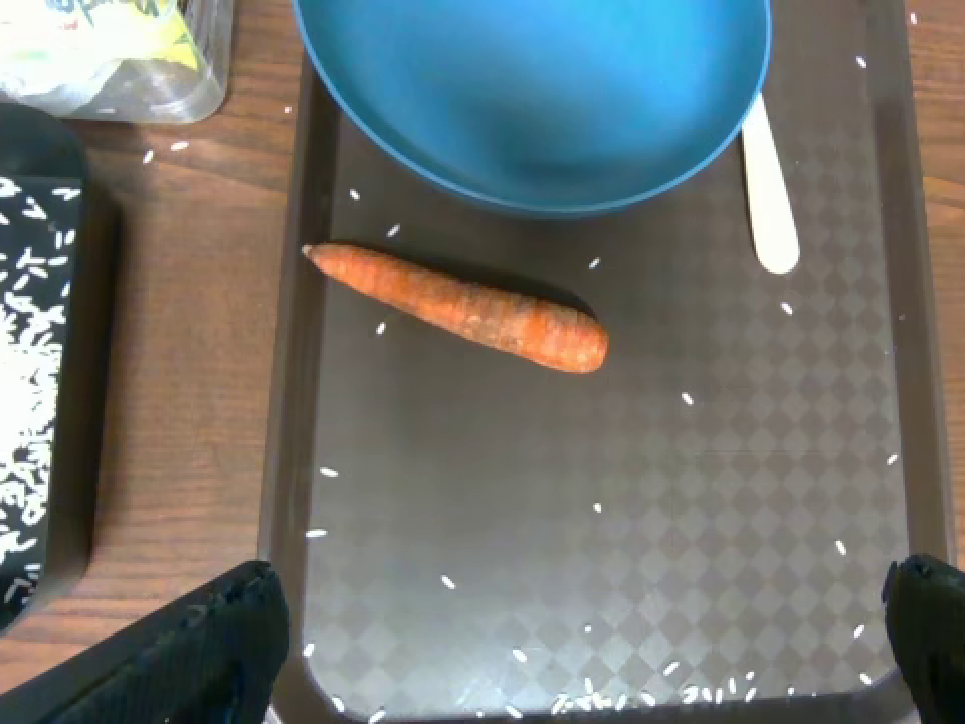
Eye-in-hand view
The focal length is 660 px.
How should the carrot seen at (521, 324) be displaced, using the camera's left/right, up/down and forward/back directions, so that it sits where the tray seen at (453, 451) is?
Left 3.0 centimeters, down 5.3 centimeters, forward 1.1 centimeters.
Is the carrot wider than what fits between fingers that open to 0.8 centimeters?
Yes.
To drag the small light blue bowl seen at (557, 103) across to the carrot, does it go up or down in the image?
Down.
